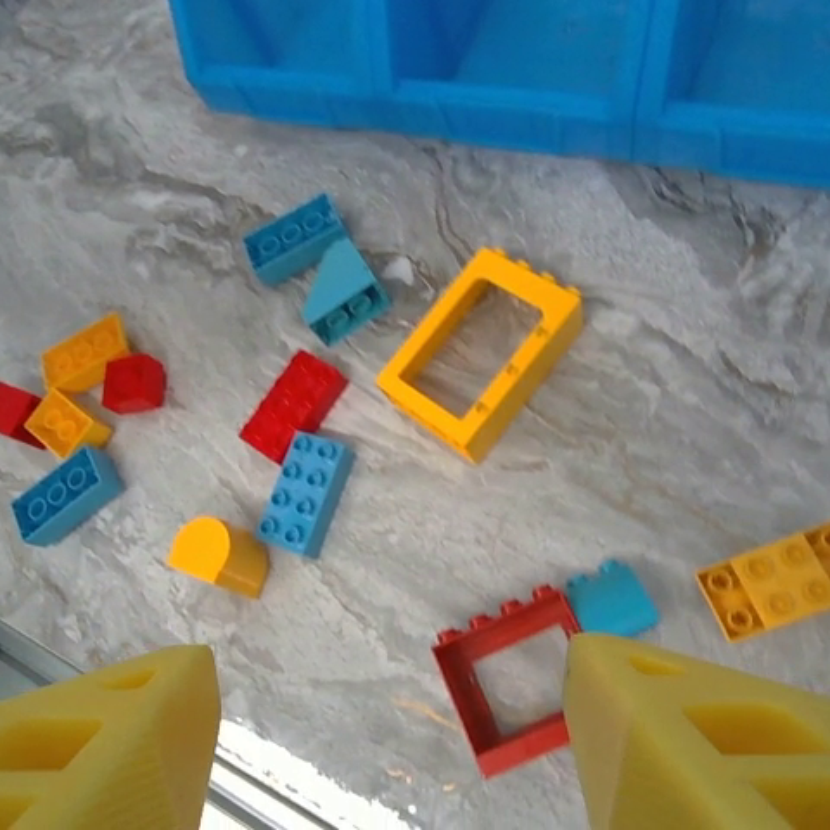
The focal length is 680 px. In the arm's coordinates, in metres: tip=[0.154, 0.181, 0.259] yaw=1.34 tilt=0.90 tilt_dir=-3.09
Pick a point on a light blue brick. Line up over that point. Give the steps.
Light blue brick: at (609, 600)
Spot straight below the gripper: (569, 695)
Error right in the image ≈ 0.023 m
Error up in the image ≈ 0.036 m
Image right, in the arm's axes = (cos(yaw), sin(yaw)) = (cos(1.34), sin(1.34)) = (0.229, 0.973)
Image up, in the arm's axes = (-sin(yaw), cos(yaw)) = (-0.973, 0.229)
Move = error right × image right + error up × image up = 0.023 × (0.229, 0.973) + 0.036 × (-0.973, 0.229) = (-0.030, 0.031) m
Goal = tip + move = (0.154, 0.181) + (-0.030, 0.031) = (0.124, 0.212) m
Distance to move = √((-0.030)² + 0.031²) = 0.043 m
Already lined up (within 0.02 m)? 0.043 ≥ 0.02, so no
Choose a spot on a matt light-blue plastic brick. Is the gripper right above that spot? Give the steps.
Matt light-blue plastic brick: at (82, 485)
Spot straight below the gripper: (569, 695)
Error right in the image ≈ -0.275 m
Error up in the image ≈ 0.123 m
Image right, in the arm's axes = (cos(yaw), sin(yaw)) = (cos(1.34), sin(1.34)) = (0.229, 0.973)
Image up, in the arm's axes = (-sin(yaw), cos(yaw)) = (-0.973, 0.229)
Move = error right × image right + error up × image up = -0.275 × (0.229, 0.973) + 0.123 × (-0.973, 0.229) = (-0.183, -0.239) m
Goal = tip + move = (0.154, 0.181) + (-0.183, -0.239) = (-0.029, -0.058) m
Distance to move = √((-0.183)² + (-0.239)²) = 0.301 m
Lined up (within 0.02 m)? 0.301 ≥ 0.02, so no
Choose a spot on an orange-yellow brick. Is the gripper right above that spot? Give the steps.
Orange-yellow brick: at (75, 363)
Spot straight below the gripper: (569, 695)
Error right in the image ≈ -0.296 m
Error up in the image ≈ 0.211 m
Image right, in the arm's axes = (cos(yaw), sin(yaw)) = (cos(1.34), sin(1.34)) = (0.229, 0.973)
Image up, in the arm's axes = (-sin(yaw), cos(yaw)) = (-0.973, 0.229)
Move = error right × image right + error up × image up = -0.296 × (0.229, 0.973) + 0.211 × (-0.973, 0.229) = (-0.273, -0.240) m
Goal = tip + move = (0.154, 0.181) + (-0.273, -0.240) = (-0.119, -0.059) m
Distance to move = √((-0.273)² + (-0.240)²) = 0.363 m
Lined up (within 0.02 m)? 0.363 ≥ 0.02, so no
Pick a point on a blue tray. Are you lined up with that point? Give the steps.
Blue tray: at (778, 90)
Spot straight below the gripper: (569, 695)
Error right in the image ≈ 0.152 m
Error up in the image ≈ 0.306 m
Image right, in the arm's axes = (cos(yaw), sin(yaw)) = (cos(1.34), sin(1.34)) = (0.229, 0.973)
Image up, in the arm's axes = (-sin(yaw), cos(yaw)) = (-0.973, 0.229)
Move = error right × image right + error up × image up = 0.152 × (0.229, 0.973) + 0.306 × (-0.973, 0.229) = (-0.263, 0.218) m
Goal = tip + move = (0.154, 0.181) + (-0.263, 0.218) = (-0.109, 0.399) m
Distance to move = √((-0.263)² + 0.218²) = 0.342 m
Lined up (within 0.02 m)? 0.342 ≥ 0.02, so no
